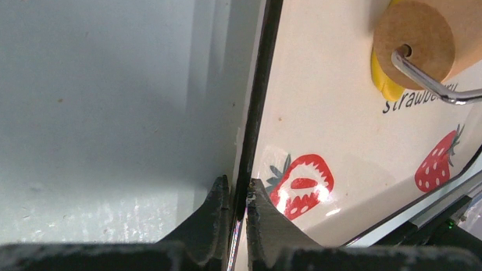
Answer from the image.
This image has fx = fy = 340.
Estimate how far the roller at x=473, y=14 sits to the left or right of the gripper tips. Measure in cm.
right by 8.9
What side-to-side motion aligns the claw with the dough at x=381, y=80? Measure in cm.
right by 7.4
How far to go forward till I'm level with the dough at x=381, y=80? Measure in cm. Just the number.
5.7
